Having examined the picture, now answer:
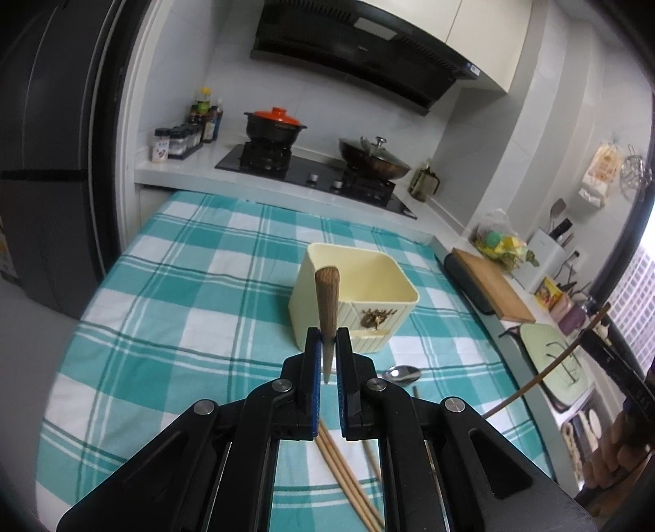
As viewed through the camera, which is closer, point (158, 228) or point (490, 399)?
point (490, 399)

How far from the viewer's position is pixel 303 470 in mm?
223

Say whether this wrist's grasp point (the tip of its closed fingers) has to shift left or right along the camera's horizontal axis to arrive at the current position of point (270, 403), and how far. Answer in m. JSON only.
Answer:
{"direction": "left", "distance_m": 0.017}

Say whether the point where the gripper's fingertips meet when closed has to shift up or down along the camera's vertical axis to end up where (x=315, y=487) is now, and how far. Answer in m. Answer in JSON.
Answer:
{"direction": "down", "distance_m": 0.209}

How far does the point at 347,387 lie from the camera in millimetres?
79

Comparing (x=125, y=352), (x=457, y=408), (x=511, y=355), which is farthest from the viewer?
(x=511, y=355)

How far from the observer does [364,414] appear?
7.1 centimetres

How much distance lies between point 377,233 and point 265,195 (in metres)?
0.364

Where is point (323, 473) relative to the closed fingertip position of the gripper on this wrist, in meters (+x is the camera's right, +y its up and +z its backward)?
(-0.002, -0.200, -0.094)

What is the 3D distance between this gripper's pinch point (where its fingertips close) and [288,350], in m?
0.247

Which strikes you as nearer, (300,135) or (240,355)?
(240,355)

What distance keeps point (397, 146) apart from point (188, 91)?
3.394ft

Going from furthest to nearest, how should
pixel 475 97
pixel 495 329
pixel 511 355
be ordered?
pixel 475 97 → pixel 495 329 → pixel 511 355

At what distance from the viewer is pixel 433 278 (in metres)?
0.690

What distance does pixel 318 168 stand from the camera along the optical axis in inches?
39.81

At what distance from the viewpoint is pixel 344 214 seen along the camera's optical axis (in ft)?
2.470

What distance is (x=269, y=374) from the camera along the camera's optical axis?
31.5cm

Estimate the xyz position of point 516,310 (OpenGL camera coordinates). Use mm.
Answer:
(538, -110, -556)

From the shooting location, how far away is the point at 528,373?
0.392 meters

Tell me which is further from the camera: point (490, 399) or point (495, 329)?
point (495, 329)

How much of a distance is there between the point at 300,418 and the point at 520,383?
0.605 meters

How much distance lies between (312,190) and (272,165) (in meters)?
0.199

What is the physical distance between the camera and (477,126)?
2.905ft

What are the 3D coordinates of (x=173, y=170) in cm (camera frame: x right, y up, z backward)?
(-44.0, 29.3, -59.4)

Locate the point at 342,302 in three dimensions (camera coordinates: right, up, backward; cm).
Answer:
(2.0, -3.6, -29.4)

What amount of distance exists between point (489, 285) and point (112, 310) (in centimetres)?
85.5

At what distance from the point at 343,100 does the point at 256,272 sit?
3.261 ft
